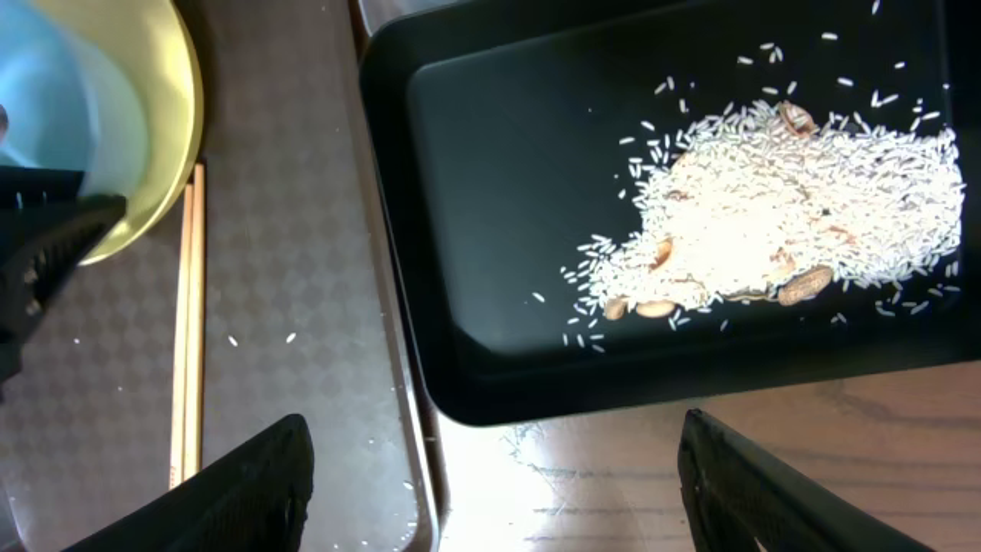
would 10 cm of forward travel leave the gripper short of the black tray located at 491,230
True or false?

true

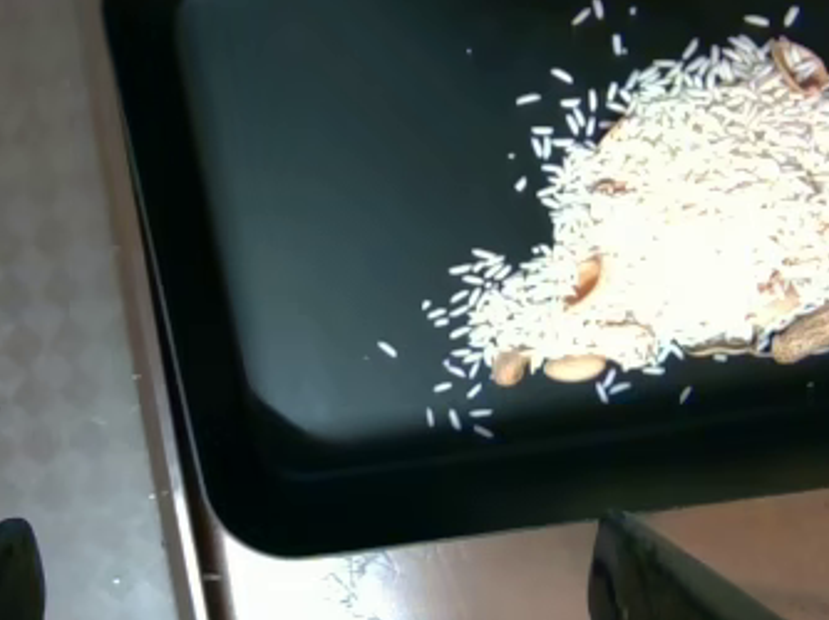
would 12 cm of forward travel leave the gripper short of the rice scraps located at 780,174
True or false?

true

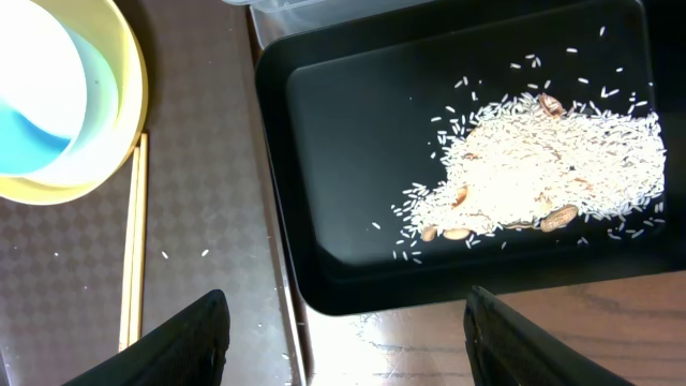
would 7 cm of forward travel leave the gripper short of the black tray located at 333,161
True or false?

true

